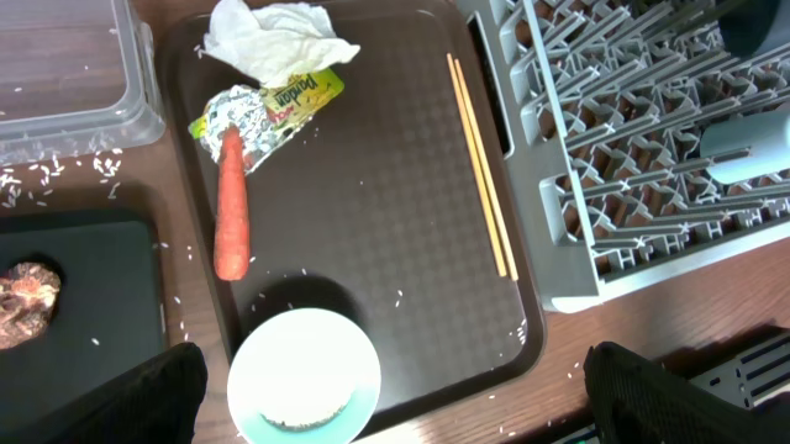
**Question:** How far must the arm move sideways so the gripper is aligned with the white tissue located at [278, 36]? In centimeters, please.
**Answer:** That's 10.8 cm left.

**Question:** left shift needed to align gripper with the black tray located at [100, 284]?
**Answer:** yes

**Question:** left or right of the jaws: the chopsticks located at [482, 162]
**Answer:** Hmm, right.

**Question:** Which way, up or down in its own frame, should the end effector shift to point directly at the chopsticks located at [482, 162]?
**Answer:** You'd move down.

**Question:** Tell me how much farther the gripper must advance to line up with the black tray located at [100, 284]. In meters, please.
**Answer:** Close to 0.200 m.

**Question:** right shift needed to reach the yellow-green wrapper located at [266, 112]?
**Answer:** no

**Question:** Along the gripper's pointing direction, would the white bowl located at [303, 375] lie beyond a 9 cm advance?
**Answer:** yes

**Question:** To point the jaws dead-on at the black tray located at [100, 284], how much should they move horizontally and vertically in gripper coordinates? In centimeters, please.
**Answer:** Shift 24.6 cm left and 11.8 cm down.

